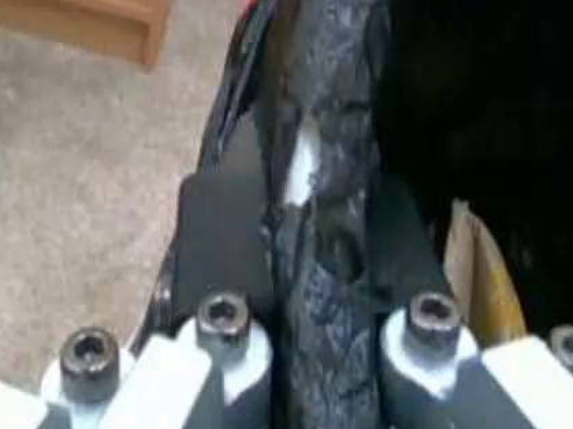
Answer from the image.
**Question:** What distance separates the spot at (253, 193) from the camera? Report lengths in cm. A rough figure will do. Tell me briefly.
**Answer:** Close to 11 cm.

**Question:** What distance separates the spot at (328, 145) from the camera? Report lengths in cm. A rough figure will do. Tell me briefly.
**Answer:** Close to 10 cm.

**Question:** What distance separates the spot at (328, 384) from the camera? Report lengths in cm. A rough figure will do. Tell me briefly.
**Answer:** Close to 9 cm.

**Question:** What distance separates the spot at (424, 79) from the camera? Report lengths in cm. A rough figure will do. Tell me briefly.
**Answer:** Close to 23 cm.

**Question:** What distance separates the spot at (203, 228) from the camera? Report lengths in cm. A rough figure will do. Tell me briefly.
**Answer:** Close to 11 cm.

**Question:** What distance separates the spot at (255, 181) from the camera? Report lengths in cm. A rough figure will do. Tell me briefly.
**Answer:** Close to 11 cm.

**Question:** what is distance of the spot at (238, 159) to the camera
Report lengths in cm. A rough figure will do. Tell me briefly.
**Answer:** Estimated at 12 cm.

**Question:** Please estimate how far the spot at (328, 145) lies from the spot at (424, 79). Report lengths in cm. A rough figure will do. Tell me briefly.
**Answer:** ~14 cm

